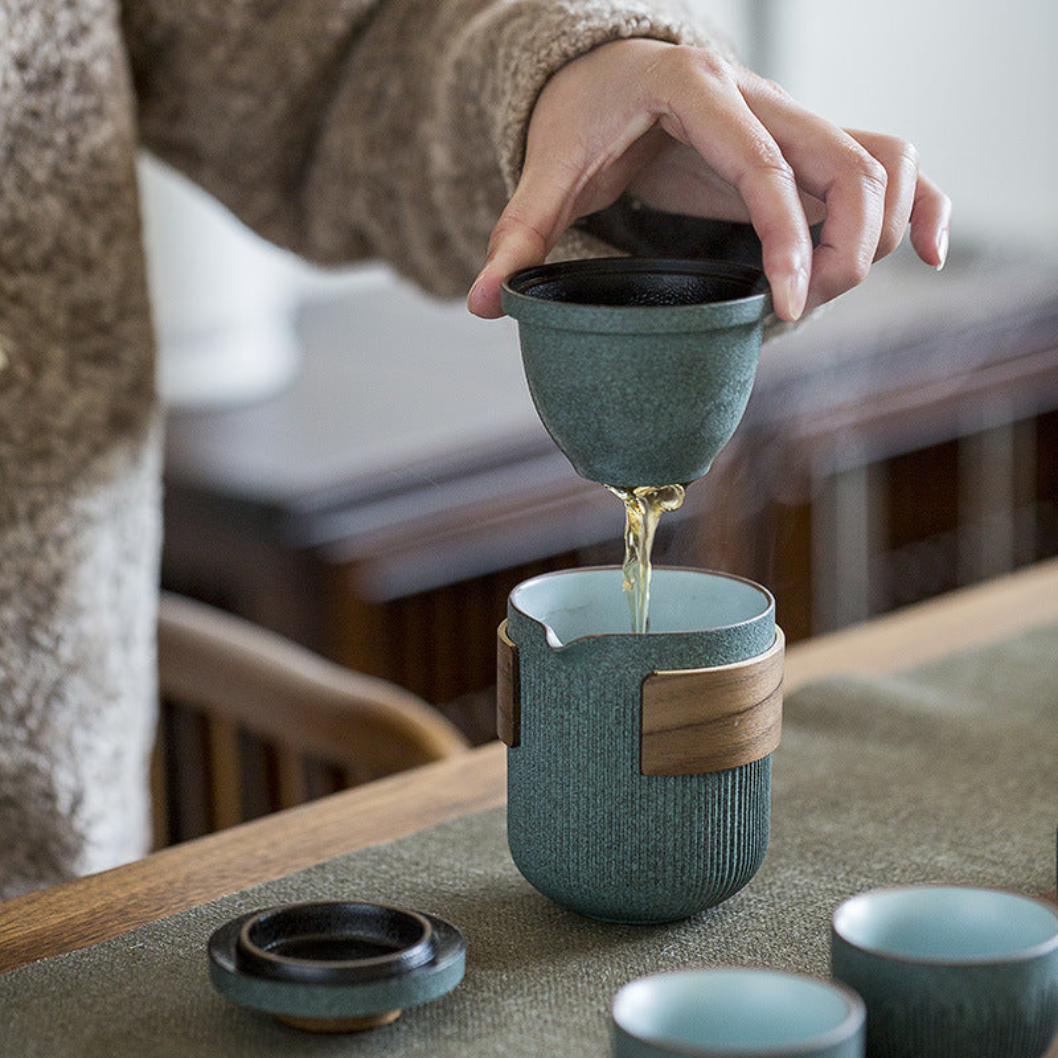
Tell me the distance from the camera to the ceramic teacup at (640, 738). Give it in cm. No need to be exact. 76
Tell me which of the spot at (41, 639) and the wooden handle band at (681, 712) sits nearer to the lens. wooden handle band at (681, 712)
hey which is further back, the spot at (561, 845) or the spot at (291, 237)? spot at (291, 237)
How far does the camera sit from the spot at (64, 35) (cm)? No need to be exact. 93
